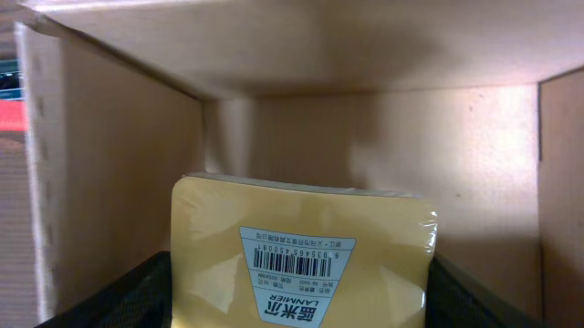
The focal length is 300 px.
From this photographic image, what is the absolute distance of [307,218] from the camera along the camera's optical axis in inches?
3.10

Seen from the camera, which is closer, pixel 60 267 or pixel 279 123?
pixel 60 267

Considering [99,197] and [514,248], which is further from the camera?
[514,248]

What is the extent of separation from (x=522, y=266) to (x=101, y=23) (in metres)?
0.213

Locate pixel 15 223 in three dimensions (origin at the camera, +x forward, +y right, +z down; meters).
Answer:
(0.176, -0.167, 0.036)

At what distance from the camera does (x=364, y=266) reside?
78 mm

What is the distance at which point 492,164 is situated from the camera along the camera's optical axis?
158 millimetres

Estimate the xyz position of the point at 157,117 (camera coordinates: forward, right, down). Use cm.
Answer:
(11.9, -5.5, -1.9)

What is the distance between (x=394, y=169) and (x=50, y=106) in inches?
5.74

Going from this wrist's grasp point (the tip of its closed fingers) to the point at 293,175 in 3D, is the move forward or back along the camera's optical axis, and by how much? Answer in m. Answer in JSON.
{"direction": "forward", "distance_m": 0.068}

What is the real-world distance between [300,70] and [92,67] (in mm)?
71

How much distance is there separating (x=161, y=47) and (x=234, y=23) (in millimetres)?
29

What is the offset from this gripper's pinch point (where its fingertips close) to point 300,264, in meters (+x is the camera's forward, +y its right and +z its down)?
(-0.016, 0.003, -0.007)

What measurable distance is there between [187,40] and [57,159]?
0.156 feet

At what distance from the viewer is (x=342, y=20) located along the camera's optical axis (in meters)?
0.080

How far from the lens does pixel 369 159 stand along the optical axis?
16.1cm

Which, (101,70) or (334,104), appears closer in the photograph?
(101,70)

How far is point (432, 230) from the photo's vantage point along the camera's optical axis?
0.255 ft

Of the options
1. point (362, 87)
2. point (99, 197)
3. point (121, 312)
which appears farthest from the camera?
point (362, 87)

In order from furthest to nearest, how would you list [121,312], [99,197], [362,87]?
1. [362,87]
2. [99,197]
3. [121,312]

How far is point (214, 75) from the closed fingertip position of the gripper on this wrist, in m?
0.081

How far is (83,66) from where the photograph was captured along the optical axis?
0.082m

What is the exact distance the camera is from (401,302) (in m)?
0.079

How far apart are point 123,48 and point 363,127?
0.115 metres

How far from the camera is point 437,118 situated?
0.520 ft

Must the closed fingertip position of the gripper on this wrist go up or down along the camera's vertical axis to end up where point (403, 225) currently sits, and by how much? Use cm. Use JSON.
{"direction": "up", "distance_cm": 1.8}

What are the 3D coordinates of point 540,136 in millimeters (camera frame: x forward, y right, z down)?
(156, 132, -15)
